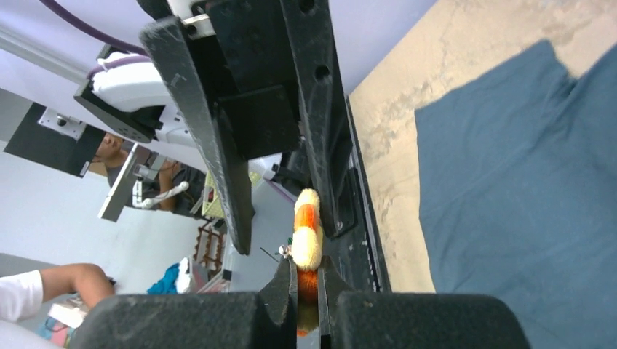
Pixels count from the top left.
1. What distance is the spot at pixel (x=124, y=265) from the camera at in centimetres? Just the number.
246.1
2. Can you estimate how far the spot at pixel (x=378, y=71) is from the spot at pixel (x=124, y=265) in centimetres? Just the number.
258.0
3. From this vantage point, how far off is the spot at pixel (x=22, y=55) in centimetres? Just the number.
69.1
4. please estimate depth for the spot at pixel (x=364, y=164)
[centimetres] Just the number.
59.7
5. How far does the spot at pixel (x=523, y=174) lie from the point of view of this shot in centimetres? Just the number.
34.3
6. What is the distance between the camera and the spot at pixel (x=462, y=72) in centimetres? Just the number.
48.0
7. Looking at this photo, what's the depth of the spot at pixel (x=578, y=71) in centimetres? Just the number.
33.8
